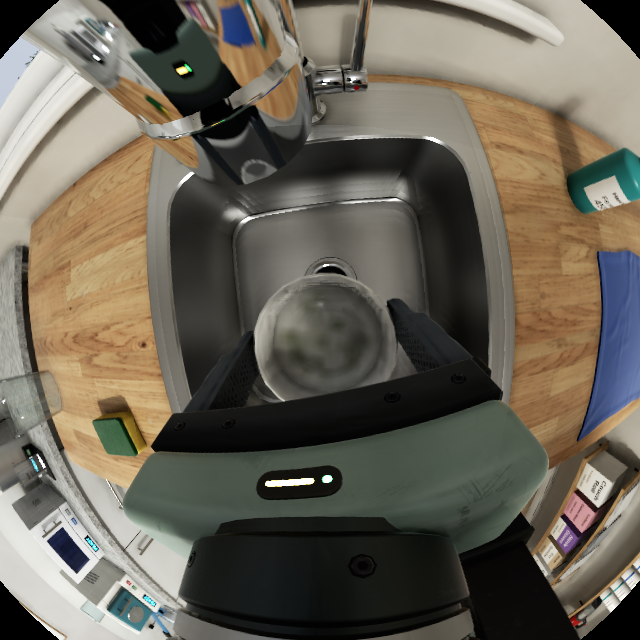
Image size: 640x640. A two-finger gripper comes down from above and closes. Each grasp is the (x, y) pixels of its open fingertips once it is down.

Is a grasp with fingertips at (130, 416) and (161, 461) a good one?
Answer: No

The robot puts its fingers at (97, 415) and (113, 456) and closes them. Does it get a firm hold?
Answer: No

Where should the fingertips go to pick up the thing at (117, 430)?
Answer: [[116, 407], [143, 453]]

